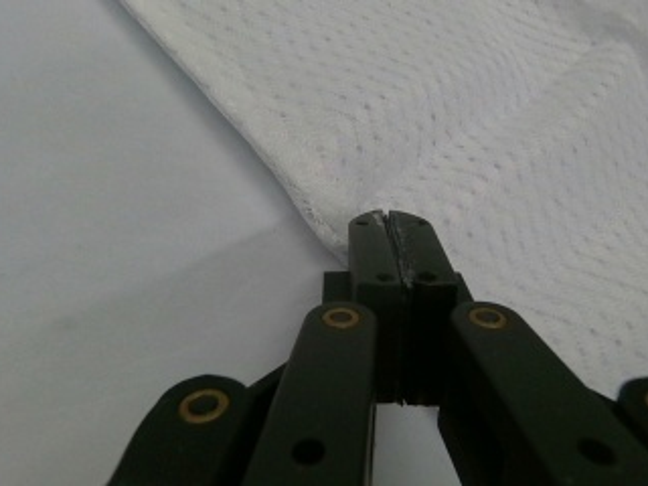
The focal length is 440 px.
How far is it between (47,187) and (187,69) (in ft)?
0.17

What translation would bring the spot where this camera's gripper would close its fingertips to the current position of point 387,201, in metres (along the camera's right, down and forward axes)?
(0.007, -0.016, 0.034)

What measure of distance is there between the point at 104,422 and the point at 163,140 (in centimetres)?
8.2

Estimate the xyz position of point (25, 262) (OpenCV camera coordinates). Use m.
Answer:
(-0.080, 0.005, 0.120)

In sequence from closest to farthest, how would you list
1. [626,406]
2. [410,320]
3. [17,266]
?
1. [626,406]
2. [410,320]
3. [17,266]

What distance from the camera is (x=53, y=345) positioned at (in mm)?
115

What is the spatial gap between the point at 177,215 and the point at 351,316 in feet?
0.25

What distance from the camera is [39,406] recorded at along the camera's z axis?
0.11 meters

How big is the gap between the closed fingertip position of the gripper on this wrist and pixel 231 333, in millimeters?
49

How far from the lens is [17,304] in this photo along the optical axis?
0.12 meters

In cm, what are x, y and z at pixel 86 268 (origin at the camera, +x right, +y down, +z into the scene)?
(-6.5, 0.7, 12.3)

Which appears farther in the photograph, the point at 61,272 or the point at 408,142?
the point at 408,142

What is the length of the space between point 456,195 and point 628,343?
0.259 feet

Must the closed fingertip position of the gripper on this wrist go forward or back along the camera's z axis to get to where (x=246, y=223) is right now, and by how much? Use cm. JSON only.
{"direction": "forward", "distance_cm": 2.5}

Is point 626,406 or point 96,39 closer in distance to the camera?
point 626,406

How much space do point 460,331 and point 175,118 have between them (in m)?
0.11

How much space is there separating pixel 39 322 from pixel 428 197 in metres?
0.12

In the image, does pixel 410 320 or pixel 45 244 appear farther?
pixel 45 244

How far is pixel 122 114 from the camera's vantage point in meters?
0.14

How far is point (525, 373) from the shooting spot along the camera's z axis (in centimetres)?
6.1

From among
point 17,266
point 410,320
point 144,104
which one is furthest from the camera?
point 144,104

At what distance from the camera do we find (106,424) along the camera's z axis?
11.2 cm

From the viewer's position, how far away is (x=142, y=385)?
0.12m

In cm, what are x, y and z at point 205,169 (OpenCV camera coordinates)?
(-3.7, -2.3, 13.9)

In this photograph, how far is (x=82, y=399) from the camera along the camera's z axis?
0.369 ft

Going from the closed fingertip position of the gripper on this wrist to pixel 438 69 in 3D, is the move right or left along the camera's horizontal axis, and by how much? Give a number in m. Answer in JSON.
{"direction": "right", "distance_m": 0.030}

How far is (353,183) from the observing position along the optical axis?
0.14 metres
